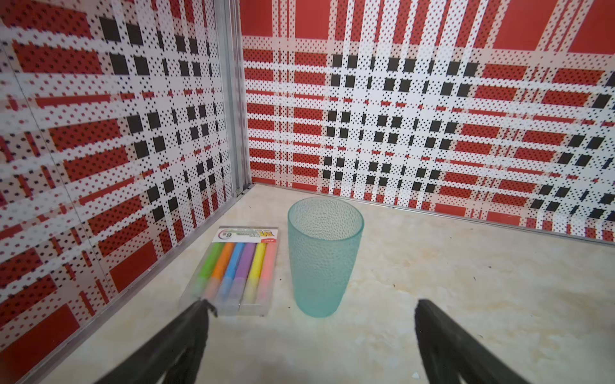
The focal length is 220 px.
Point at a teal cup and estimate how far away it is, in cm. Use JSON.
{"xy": [334, 240], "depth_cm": 19.1}
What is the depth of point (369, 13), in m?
0.398
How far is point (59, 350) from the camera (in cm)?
24.9
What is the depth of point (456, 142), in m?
0.464
